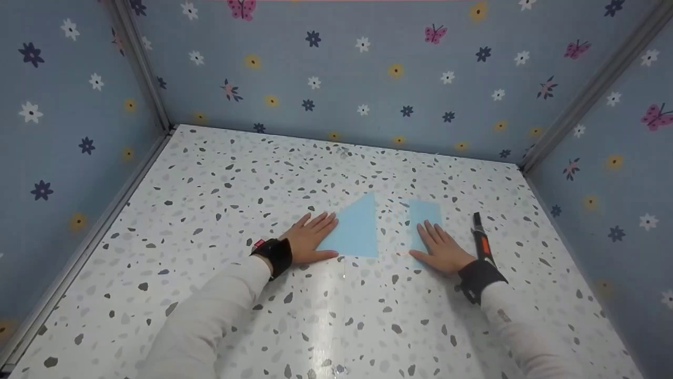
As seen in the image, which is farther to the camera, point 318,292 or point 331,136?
point 331,136

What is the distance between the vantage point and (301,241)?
594 mm

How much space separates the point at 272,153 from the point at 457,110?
56.4cm

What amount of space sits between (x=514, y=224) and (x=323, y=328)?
590 mm

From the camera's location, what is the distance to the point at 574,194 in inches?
31.81

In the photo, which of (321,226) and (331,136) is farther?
(331,136)

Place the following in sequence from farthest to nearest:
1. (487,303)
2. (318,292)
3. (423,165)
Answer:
(423,165), (318,292), (487,303)

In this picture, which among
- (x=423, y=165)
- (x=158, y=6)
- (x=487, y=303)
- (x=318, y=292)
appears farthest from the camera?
(x=423, y=165)

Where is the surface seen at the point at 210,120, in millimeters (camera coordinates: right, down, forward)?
(-411, -222, 849)

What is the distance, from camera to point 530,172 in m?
0.976

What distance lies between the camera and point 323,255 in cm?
60.2

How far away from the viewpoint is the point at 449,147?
3.050ft

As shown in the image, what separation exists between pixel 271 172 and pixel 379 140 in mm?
365

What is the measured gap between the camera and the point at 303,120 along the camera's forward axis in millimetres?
858

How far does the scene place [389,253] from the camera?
2.115 ft

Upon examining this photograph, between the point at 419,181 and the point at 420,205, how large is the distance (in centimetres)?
9.0

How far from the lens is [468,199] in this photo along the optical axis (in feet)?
2.638

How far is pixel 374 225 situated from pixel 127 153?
0.674 metres

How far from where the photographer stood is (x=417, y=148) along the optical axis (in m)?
0.926

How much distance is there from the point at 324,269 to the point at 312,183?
254 mm

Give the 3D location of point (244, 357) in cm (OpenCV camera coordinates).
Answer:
(-17.0, 27.9, 46.9)

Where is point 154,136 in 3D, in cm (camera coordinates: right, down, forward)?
(-57.2, -17.0, 83.6)
